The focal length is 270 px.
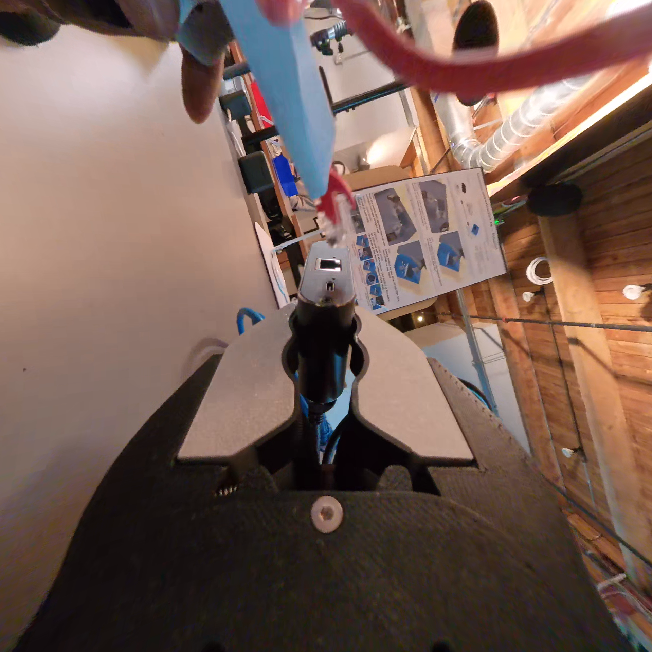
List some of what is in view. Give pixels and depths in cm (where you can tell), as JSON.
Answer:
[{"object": "poster board", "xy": [423, 240], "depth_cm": 65.2}, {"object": "switch", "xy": [326, 282], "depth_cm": 11.2}, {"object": "clear-tipped red plug", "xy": [335, 218]}]

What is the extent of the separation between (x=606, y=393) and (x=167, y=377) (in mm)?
4178

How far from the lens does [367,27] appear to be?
0.063 meters

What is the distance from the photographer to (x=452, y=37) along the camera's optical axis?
9.622 feet

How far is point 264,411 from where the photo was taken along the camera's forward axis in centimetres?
7.4

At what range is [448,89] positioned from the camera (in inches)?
2.00

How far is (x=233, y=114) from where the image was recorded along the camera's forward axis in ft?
2.007

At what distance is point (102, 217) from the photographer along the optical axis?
0.507 ft

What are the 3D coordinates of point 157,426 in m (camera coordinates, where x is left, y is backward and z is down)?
(0.043, -0.070, 0.026)

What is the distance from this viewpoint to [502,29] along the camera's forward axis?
8.770 feet

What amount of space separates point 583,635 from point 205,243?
1.069ft

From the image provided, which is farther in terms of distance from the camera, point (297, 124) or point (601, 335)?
point (601, 335)

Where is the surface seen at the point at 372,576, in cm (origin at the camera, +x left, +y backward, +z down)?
(-0.7, -4.3, 3.9)

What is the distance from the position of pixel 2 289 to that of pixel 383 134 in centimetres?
562.9

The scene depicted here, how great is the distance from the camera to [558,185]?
2.431 metres

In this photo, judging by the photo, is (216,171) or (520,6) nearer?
(216,171)

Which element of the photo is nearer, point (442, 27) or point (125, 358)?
point (125, 358)

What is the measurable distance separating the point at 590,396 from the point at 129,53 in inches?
163.57
